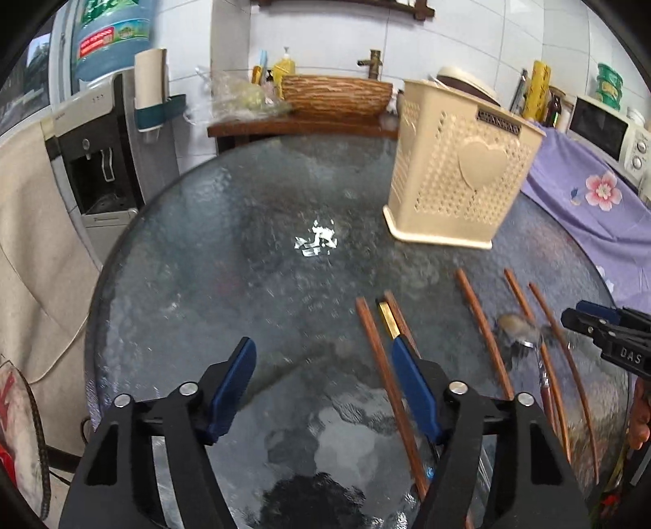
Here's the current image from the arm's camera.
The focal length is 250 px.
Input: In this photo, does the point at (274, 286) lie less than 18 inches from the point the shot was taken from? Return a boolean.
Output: true
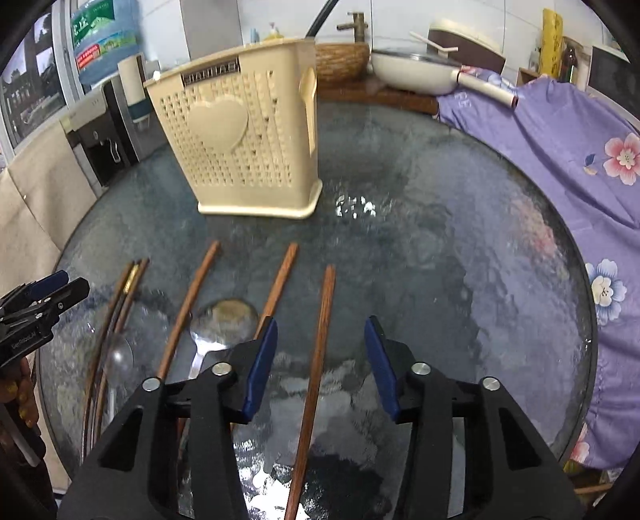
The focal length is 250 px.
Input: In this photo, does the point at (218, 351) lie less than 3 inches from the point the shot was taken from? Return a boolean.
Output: false
